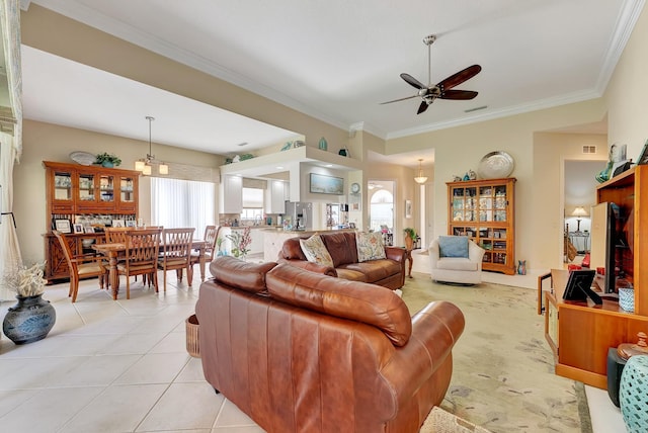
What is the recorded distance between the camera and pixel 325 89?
480cm

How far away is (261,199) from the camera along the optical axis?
845cm

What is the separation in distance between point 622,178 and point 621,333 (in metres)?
1.10

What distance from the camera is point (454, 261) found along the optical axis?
15.1ft

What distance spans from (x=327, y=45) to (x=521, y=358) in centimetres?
389

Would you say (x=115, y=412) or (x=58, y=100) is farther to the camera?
(x=58, y=100)

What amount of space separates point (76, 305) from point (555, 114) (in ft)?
27.2

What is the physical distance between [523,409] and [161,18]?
466 centimetres

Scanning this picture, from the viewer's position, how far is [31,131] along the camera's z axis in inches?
186

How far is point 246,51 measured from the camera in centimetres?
366

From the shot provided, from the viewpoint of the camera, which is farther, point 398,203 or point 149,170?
point 398,203

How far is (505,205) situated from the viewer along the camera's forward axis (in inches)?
218

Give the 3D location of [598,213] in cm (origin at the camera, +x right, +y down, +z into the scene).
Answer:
(241, -2, 246)

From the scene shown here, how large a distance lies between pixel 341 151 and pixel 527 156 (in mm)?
3711

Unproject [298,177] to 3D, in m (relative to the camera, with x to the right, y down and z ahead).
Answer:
(-0.53, -0.80, 5.79)

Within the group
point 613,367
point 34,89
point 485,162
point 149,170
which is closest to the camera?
point 613,367

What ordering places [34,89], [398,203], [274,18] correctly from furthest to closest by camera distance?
[398,203]
[34,89]
[274,18]

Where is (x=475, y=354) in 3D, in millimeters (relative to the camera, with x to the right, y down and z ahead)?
(1292, 1179, 2396)

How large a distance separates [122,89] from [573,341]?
5307 millimetres

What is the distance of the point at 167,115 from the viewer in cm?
452

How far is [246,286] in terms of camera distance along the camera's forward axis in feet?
5.01

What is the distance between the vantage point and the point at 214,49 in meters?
3.60

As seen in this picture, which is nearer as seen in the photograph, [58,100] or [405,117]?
[58,100]
